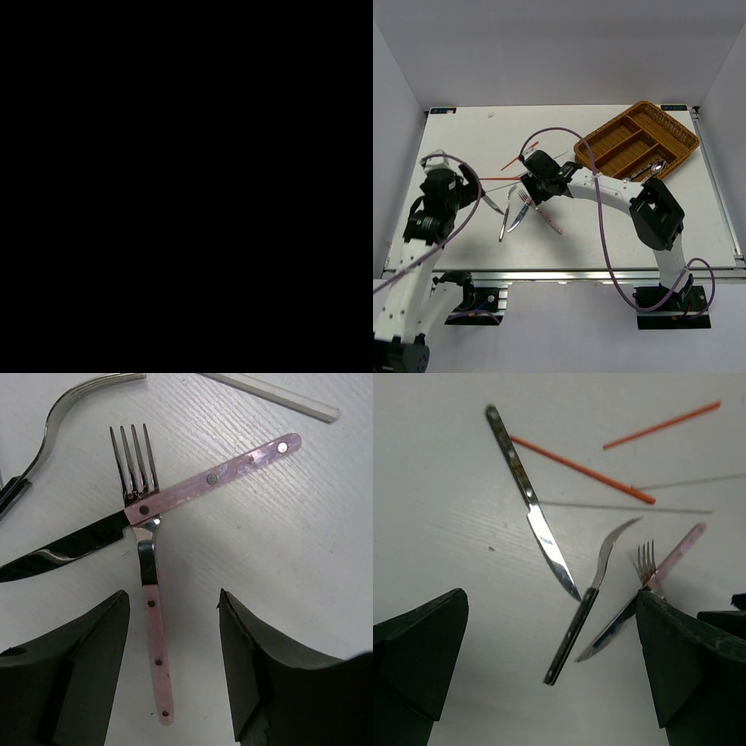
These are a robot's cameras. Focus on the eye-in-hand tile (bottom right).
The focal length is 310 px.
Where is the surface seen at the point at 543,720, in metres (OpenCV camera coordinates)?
(-0.017, 0.174, 0.325)

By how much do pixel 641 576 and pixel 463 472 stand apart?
23.3cm

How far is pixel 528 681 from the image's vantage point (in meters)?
0.32

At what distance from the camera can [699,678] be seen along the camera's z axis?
0.08 metres

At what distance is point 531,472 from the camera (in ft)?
1.12

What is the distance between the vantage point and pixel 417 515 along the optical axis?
0.31 m

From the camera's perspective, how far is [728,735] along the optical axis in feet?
0.23

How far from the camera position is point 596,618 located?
0.35 metres

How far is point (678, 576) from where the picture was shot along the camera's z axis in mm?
379

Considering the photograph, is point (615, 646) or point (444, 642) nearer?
point (444, 642)

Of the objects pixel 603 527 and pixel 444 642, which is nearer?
pixel 444 642

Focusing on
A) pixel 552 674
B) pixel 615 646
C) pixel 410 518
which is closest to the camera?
pixel 410 518

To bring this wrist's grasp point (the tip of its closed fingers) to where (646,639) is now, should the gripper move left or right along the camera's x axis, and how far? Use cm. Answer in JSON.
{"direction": "right", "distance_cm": 4.2}

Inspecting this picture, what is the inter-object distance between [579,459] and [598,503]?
55mm

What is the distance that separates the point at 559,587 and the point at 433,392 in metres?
0.25

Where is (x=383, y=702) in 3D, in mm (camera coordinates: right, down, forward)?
(-47, 38, 81)

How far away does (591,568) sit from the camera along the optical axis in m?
0.35

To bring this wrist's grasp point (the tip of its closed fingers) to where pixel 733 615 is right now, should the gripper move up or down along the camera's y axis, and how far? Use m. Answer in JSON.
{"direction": "down", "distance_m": 0.027}

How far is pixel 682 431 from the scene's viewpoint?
39.7cm

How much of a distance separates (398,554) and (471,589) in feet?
0.26

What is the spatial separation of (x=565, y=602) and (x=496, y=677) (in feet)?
0.35

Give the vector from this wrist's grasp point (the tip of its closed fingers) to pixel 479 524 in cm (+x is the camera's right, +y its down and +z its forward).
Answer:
(-8.0, -5.5, 17.4)

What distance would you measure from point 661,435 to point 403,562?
339 millimetres

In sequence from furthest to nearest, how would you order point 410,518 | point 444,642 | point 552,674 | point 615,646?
point 615,646
point 552,674
point 410,518
point 444,642

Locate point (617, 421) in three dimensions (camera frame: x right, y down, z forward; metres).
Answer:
(0.071, -0.169, 0.374)

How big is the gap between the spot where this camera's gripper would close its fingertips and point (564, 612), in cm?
19.5

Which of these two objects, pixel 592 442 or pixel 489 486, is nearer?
pixel 489 486
